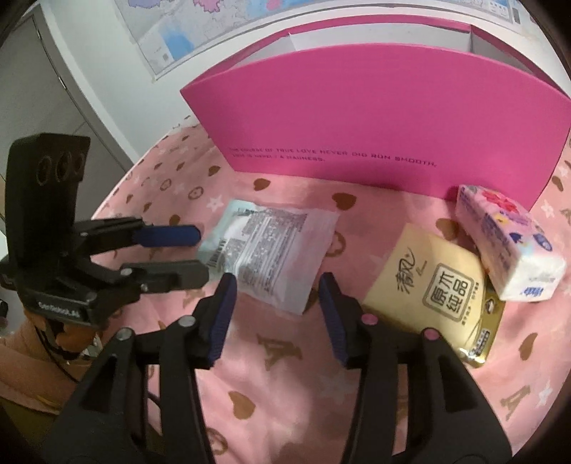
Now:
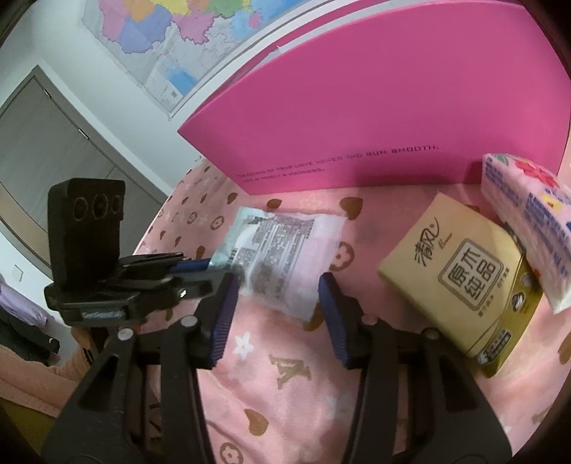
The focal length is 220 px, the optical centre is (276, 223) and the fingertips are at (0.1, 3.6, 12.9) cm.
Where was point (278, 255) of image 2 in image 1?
[268, 246]
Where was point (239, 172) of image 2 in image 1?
[233, 145]
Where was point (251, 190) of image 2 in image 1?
[239, 166]
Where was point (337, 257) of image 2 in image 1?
[329, 245]
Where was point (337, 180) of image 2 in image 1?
[332, 172]
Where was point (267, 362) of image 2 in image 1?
[254, 342]
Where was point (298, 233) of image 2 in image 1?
[290, 226]
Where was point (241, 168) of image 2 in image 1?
[236, 142]
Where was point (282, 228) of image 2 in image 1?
[274, 220]
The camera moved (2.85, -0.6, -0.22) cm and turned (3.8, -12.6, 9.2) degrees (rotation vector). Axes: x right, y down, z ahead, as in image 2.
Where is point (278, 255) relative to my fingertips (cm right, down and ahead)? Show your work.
In image 1: (268, 246)
Lens distortion: small
With the camera's turn undone = (268, 246) rotated by (-3.8, 12.6, -9.2) degrees = (322, 258)
Disparity in x = 322 - 278 = 44 px
Pixels from centre = 322 - 276 = 46 px
Depth = (focal length * move right - pixels from centre * move ahead) / disparity = (220 * 2.85 - 46 * (-0.22)) / 44 = (627 - (-10.12)) / 44 = 637.12 / 44 = 14.5 cm
Right of the camera = (x - centre x) * depth / focal length = (278 - 276) * 14.5 / 220 = 0.1 cm
Down from the camera = (y - centre y) * depth / focal length = (255 - 223) * 14.5 / 220 = 2.1 cm
Offset = (right, down, depth) - fingertips = (0.1, 2.1, 14.5) - (0.1, 3.6, 12.9) = (0.0, -1.5, 1.6) cm
Would closing now pinch that exact spot? no
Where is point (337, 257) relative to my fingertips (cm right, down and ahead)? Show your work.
In image 1: (329, 245)
Lens distortion: small
With the camera's turn undone = (329, 245) rotated by (-3.8, 12.6, -9.2) degrees = (389, 249)
Disparity in x = 389 - 337 = 52 px
Pixels from centre = 389 - 276 = 113 px
Depth = (focal length * move right - pixels from centre * move ahead) / disparity = (220 * 2.85 - 113 * (-0.22)) / 52 = (627 - (-24.86)) / 52 = 651.86 / 52 = 12.5 cm
Right of the camera ≈ 3.6 cm
Down from the camera ≈ 2.0 cm
Offset = (right, down, depth) - fingertips = (3.6, 2.0, 12.5) - (0.1, 3.6, 12.9) = (3.5, -1.6, -0.4) cm
Would closing now pinch that exact spot? maybe
